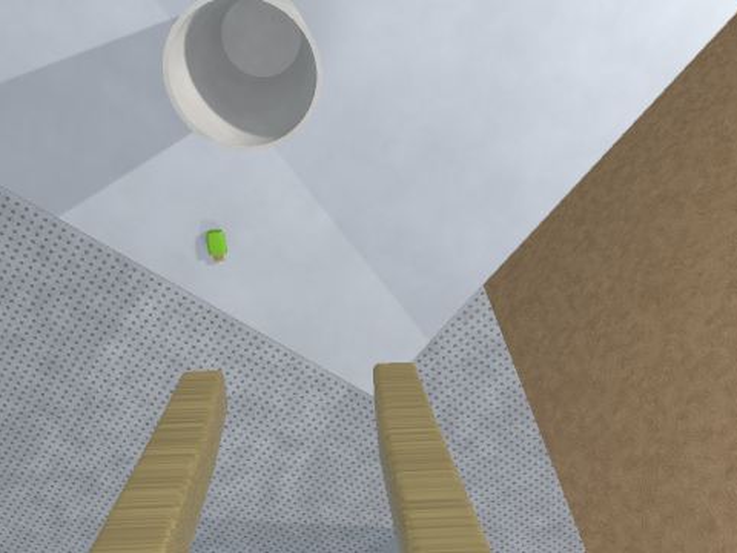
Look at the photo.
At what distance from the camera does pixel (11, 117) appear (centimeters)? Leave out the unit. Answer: 48.2
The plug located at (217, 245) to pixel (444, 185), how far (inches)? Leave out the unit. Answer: 7.1
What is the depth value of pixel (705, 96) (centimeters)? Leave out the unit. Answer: 90.2
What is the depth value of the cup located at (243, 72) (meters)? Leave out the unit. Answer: 0.469
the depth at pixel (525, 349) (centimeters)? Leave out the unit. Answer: 93.6
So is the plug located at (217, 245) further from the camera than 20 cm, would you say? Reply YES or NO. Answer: YES
